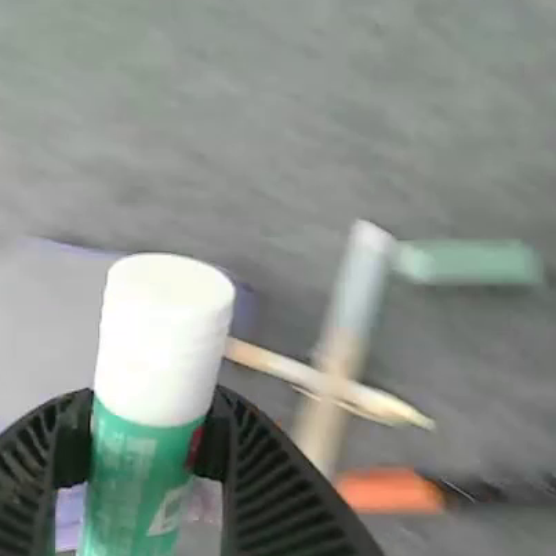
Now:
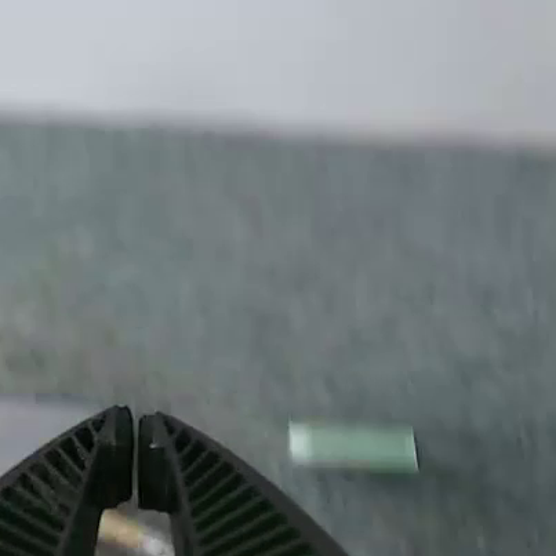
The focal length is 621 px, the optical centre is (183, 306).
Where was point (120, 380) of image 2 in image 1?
[227, 207]
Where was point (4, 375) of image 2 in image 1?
[115, 211]
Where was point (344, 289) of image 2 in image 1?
[461, 84]
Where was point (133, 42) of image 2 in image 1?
out of view
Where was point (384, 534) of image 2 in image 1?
[496, 340]
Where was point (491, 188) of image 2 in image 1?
out of view
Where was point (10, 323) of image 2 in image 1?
[111, 157]
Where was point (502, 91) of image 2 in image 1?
out of view
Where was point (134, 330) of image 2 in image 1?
[235, 154]
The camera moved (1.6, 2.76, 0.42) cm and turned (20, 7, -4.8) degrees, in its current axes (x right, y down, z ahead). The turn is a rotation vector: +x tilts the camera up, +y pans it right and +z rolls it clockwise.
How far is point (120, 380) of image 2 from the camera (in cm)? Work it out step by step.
Same point in image 1: (227, 207)
Lens distortion: small
Without the rotation = (227, 207) rotated by (-20, -7, 4.8) degrees = (149, 427)
Parallax in y = 427 - 380 = 47 px
Pixels from centre = 427 - 306 = 121 px
Depth = (focal length * move down - pixels from centre * move ahead) / parallax = (621 * 2.76 - 121 * 0.42) / 47 = (1713.96 - 50.82) / 47 = 1663.14 / 47 = 35.4 cm
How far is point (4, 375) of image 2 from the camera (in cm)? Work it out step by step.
Same point in image 1: (115, 211)
Lens distortion: small
Without the rotation = (115, 211) rotated by (-20, -7, 4.8) degrees = (35, 422)
Parallax in y = 422 - 375 = 47 px
Pixels from centre = 422 - 306 = 116 px
Depth = (focal length * move down - pixels from centre * move ahead) / parallax = (621 * 2.76 - 116 * 0.42) / 47 = (1713.96 - 48.72) / 47 = 1665.24 / 47 = 35.4 cm
